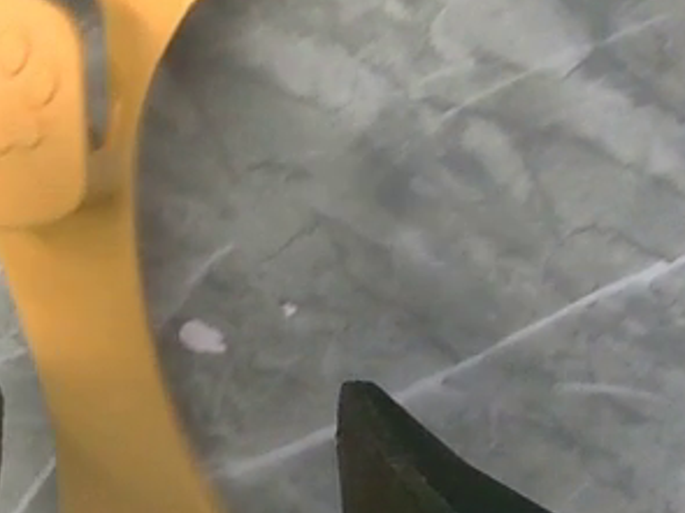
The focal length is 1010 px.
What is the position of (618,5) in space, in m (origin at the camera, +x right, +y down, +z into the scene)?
(0.043, -0.040, 0.169)

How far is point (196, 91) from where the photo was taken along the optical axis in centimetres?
16.0

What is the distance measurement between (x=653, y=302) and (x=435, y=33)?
61 mm

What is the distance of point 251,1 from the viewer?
0.519ft

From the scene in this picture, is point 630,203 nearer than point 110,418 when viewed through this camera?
No

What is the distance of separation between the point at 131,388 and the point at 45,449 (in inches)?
1.33

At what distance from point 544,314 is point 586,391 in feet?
0.056

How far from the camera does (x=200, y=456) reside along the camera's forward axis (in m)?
0.176

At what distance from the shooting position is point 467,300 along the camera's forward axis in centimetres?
17.7

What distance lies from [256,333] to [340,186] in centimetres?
2.9

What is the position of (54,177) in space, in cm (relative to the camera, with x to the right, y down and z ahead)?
(-3.4, -0.9, 11.7)

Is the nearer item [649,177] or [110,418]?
[110,418]

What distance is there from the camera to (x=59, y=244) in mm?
135

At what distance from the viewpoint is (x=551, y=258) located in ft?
0.585

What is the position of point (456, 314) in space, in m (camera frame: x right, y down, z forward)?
(0.019, 0.010, 0.178)

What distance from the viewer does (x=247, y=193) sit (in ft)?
0.544

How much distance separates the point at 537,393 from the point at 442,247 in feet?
0.108

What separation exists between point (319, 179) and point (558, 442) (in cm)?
6.6

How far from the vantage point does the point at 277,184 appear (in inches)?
6.55

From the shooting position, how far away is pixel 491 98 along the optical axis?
169 mm
